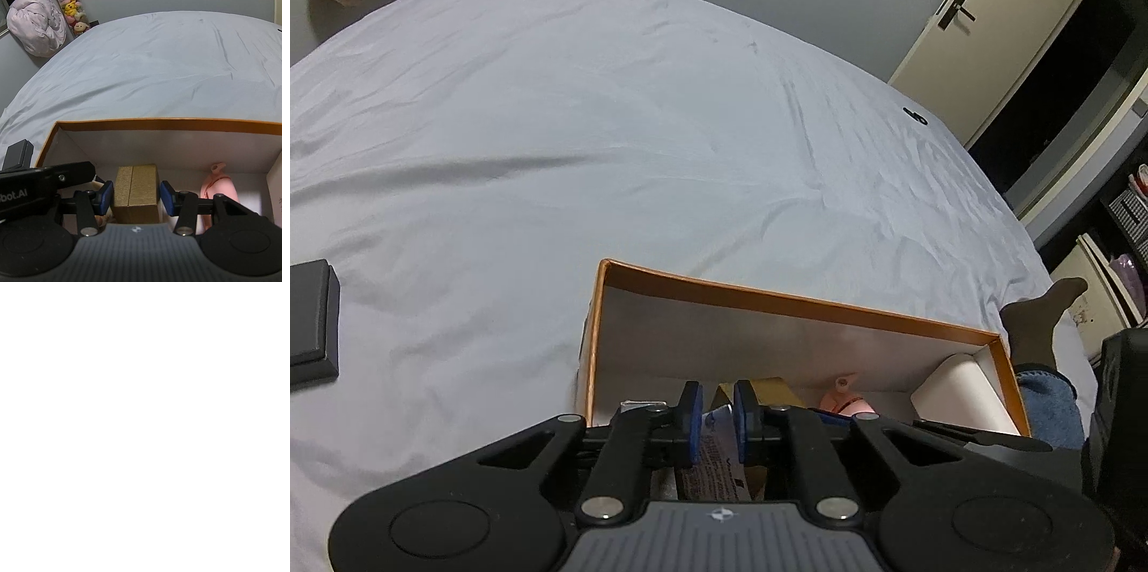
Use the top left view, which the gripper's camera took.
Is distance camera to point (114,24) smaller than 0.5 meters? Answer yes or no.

No

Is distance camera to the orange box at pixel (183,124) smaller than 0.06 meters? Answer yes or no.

No

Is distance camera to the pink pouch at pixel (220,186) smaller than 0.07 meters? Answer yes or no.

No

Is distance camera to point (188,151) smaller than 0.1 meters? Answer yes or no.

No

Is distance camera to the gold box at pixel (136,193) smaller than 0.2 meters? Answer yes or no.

Yes

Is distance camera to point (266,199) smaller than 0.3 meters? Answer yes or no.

Yes

